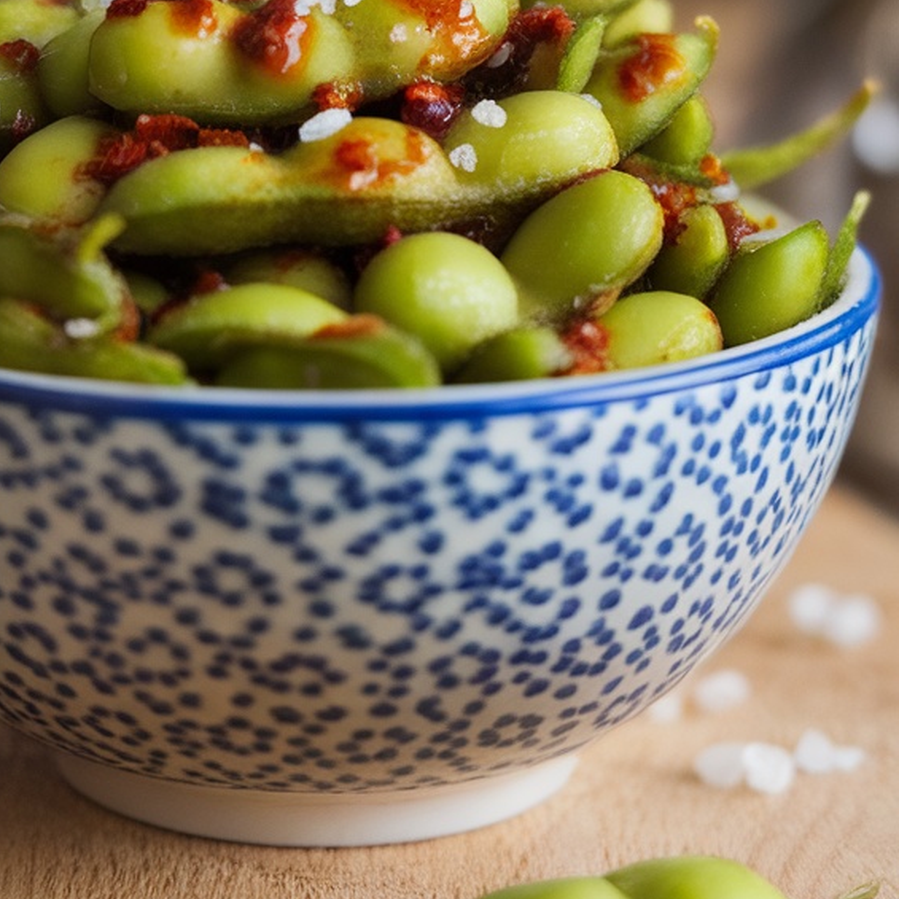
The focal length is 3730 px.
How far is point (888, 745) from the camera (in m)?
0.492
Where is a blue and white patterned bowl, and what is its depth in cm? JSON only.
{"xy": [314, 560], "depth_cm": 41.0}
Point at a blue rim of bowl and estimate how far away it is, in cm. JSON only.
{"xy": [314, 404], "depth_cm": 40.2}
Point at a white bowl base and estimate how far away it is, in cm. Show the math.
Location: (315, 807)
Edge pixels: (69, 783), (562, 786)
Apparent span = √((562 - 69)² + (786 - 783)²) = 493 px
Real span ≈ 6.0 cm
Depth = focal length · real span / apparent span = 3730 · 6.0 / 493 = 45.4 cm
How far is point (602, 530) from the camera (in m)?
0.418
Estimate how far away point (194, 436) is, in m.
0.405
